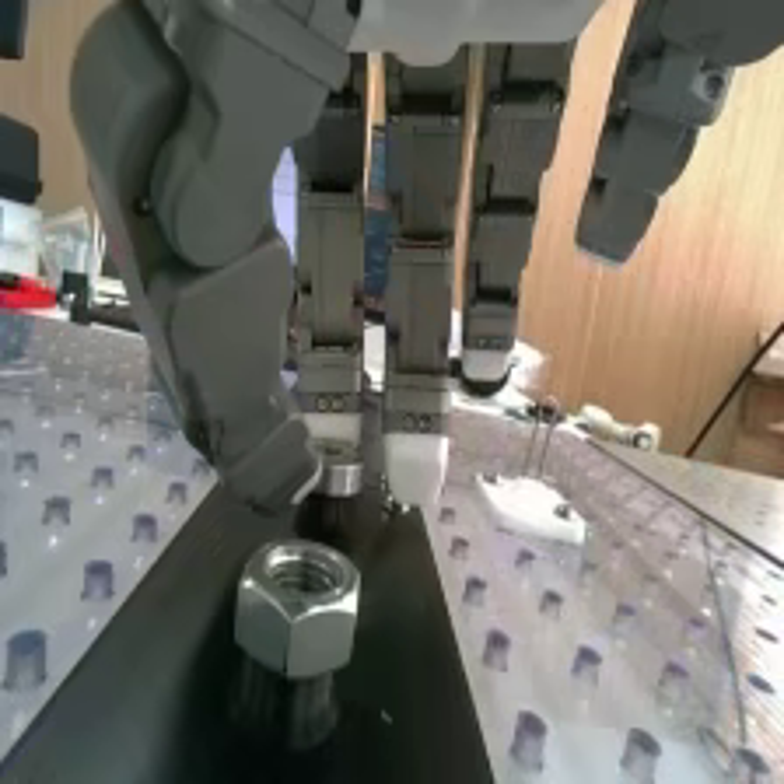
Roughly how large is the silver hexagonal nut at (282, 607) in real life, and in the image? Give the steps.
Actual size ~ 1.7 cm
Edges: (241, 603), (356, 616)
Apparent size = sqrt((356 - 241)**2 + (616 - 603)**2) = 116 px
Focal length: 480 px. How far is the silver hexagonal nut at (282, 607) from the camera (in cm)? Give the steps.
Depth = focal length * actual size / apparent size = 480 * 1.7 / 116 = 7.0 cm
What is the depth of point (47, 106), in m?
2.45
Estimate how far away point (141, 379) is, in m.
0.28
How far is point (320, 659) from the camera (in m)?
0.07
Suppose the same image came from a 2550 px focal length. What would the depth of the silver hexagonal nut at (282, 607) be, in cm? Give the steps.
Depth = focal length * actual size / apparent size = 2550 * 1.7 / 116 = 37.4 cm
